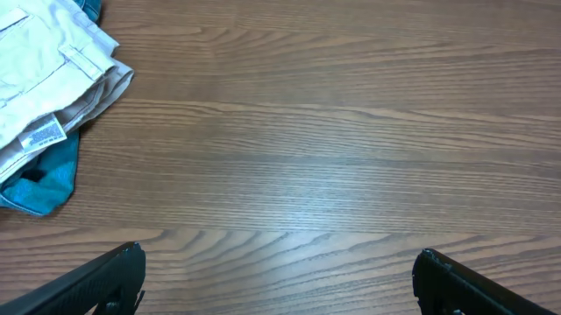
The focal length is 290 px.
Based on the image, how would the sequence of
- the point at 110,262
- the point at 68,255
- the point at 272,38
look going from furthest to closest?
the point at 272,38
the point at 68,255
the point at 110,262

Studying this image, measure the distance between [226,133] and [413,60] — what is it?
289mm

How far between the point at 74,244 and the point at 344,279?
289 millimetres

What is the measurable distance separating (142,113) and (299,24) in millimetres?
254

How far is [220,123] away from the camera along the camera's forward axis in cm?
35.6

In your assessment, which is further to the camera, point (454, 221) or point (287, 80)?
point (287, 80)

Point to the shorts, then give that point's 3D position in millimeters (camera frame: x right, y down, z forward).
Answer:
[48,80], at (-239, -80, 289)

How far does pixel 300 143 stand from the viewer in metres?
0.355

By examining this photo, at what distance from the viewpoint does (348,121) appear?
370 mm

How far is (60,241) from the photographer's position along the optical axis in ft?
0.980

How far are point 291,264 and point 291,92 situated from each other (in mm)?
215

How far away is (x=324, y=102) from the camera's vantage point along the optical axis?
1.238 feet

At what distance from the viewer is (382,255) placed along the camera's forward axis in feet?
1.036

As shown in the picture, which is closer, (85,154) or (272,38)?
(85,154)

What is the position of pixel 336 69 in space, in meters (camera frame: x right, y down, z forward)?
(0.076, -0.124, 0.397)

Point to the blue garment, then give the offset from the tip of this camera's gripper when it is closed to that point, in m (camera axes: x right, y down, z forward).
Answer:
(44,178), offset (-0.250, -0.012, 0.203)

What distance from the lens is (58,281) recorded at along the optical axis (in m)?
0.065

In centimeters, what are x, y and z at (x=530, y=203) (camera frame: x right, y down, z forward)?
(30.8, 5.6, 34.8)

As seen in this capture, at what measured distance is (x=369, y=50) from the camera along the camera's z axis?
41.2 centimetres
